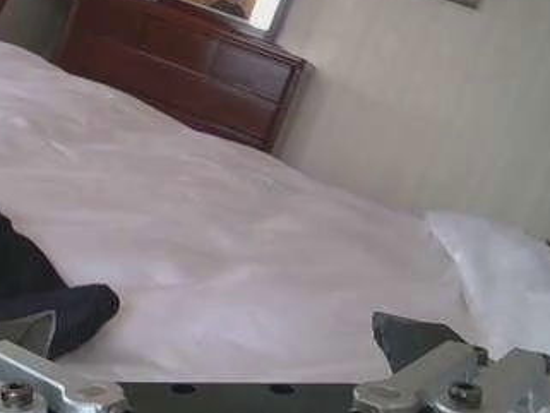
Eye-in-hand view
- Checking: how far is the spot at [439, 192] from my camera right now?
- 3.475 m
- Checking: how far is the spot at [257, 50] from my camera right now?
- 2.997 m
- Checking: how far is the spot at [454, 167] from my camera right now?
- 3.445 m
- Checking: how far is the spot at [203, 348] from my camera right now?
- 0.486 m
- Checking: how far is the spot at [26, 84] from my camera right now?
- 1.158 m
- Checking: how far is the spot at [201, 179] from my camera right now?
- 0.987 m
